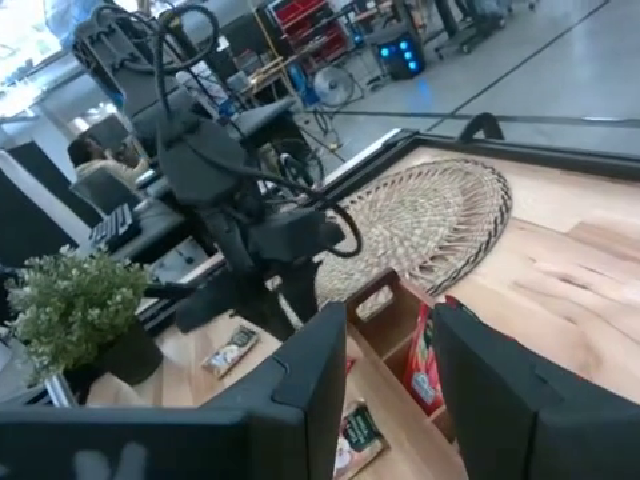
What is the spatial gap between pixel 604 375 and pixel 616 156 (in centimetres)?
27.3

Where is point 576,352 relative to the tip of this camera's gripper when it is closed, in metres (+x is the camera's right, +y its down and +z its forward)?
(0.179, 0.067, 0.209)

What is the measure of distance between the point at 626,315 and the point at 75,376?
778 millimetres

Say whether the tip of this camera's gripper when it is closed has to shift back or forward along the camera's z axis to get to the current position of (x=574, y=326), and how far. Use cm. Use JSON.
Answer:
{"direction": "forward", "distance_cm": 22.9}

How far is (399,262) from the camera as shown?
53.9 centimetres

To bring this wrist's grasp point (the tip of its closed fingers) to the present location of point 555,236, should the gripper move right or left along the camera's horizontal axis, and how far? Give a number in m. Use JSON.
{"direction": "right", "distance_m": 0.225}

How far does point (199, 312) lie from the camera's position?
0.358m

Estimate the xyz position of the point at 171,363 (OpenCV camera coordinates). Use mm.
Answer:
(-220, 184, 657)

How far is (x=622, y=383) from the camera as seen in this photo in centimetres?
28.2

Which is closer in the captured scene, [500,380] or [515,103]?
[500,380]

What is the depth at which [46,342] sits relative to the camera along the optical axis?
54.9 cm

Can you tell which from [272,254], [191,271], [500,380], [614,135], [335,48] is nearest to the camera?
[500,380]

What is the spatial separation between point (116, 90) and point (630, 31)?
356.5cm

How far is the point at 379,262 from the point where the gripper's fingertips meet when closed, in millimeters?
459

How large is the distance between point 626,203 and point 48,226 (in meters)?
5.100

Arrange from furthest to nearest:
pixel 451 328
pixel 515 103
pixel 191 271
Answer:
pixel 515 103
pixel 191 271
pixel 451 328

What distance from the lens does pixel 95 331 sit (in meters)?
0.569

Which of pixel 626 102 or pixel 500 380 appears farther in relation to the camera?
pixel 626 102

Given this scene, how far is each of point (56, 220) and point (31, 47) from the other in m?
1.765

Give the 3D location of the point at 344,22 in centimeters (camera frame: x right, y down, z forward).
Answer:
(29.6, -256.9, 509.7)

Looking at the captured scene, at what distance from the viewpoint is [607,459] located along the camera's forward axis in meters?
0.043

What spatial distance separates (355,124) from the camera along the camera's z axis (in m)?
4.413

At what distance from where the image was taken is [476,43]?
4565 mm

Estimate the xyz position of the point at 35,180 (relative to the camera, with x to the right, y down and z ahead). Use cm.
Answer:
(-305.3, -63.7, 483.6)

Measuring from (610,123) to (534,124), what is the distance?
466 mm

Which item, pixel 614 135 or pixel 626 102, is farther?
pixel 626 102

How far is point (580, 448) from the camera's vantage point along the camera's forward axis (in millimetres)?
47
